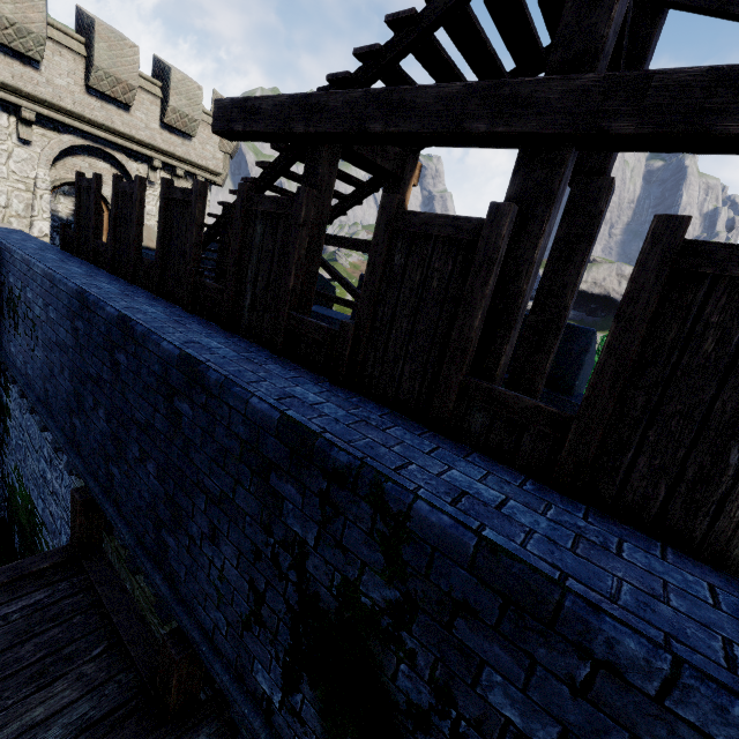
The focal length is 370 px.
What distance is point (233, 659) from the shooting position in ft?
10.4

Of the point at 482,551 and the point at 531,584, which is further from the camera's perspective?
the point at 482,551

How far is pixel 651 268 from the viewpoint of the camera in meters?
2.02

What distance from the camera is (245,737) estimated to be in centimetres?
341

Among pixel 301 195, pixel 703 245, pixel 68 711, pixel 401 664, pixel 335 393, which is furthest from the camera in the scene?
pixel 68 711

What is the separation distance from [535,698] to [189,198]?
232 inches

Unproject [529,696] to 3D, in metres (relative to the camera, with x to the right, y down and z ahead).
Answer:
(0.71, 1.46, 1.65)

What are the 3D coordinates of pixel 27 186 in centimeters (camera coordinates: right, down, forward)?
(-1099, -587, 1186)

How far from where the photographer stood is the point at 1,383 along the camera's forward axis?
11758 mm

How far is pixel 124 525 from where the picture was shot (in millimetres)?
4488

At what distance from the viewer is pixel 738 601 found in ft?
5.67

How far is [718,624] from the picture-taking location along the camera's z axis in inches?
61.1

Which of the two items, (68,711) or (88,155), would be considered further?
(88,155)

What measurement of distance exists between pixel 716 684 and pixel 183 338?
4.26m

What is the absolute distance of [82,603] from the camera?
5016mm

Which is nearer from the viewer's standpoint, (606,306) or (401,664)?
(401,664)

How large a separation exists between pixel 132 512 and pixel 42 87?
14.1 meters

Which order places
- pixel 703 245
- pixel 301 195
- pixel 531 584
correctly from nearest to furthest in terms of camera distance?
pixel 531 584
pixel 703 245
pixel 301 195

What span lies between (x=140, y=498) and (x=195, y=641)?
5.38ft

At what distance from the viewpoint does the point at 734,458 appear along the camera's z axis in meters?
1.90

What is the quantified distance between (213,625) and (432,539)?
271cm

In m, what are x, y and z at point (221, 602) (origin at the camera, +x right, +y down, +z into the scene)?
(-1.31, 2.05, 3.25)

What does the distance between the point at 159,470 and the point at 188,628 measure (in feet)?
5.02
